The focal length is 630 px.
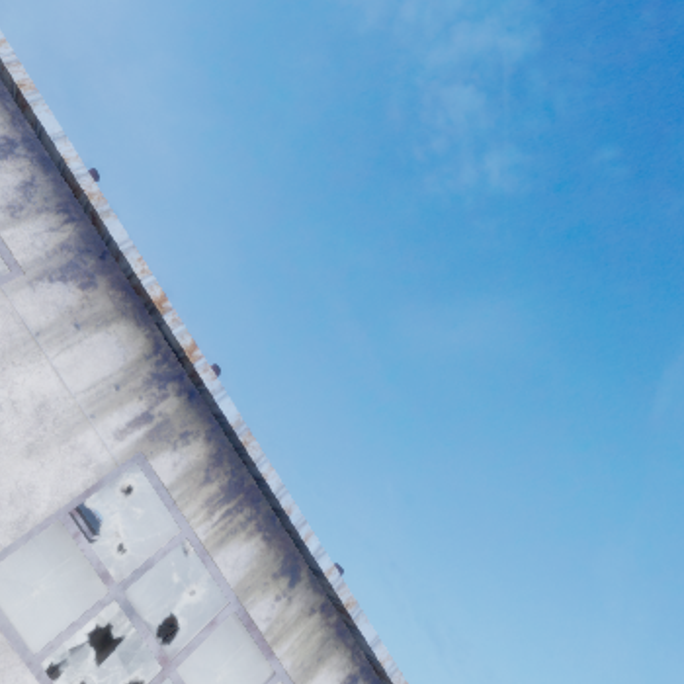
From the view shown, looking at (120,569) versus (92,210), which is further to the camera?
(120,569)

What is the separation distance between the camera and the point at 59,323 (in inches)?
280

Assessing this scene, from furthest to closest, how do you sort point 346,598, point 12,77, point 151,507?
point 151,507
point 346,598
point 12,77

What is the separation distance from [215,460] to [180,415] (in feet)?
2.39

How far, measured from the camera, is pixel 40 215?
7.16m

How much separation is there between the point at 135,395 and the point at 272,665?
3.79 metres

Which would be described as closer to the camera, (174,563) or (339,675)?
(339,675)

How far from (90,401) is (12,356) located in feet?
3.15

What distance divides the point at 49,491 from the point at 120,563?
14.6 metres

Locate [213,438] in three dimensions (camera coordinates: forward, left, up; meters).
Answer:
(7.95, 1.65, -1.21)

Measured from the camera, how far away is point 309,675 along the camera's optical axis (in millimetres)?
8177

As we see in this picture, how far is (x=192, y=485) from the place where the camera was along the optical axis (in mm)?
7691

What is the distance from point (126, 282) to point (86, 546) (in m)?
3.06

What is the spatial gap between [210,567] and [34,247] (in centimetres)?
433

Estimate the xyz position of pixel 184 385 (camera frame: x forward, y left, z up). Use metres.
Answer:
(7.84, 2.00, -0.54)

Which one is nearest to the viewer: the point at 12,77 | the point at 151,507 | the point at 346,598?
the point at 12,77

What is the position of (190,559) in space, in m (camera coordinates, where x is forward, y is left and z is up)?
(15.71, 3.83, -5.38)

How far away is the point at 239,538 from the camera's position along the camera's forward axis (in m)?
7.93

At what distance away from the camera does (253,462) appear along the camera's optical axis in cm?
780

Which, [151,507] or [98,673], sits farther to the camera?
[98,673]

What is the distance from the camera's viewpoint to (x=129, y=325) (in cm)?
756

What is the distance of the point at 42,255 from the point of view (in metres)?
7.11

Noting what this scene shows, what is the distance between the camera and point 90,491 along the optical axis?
707 centimetres
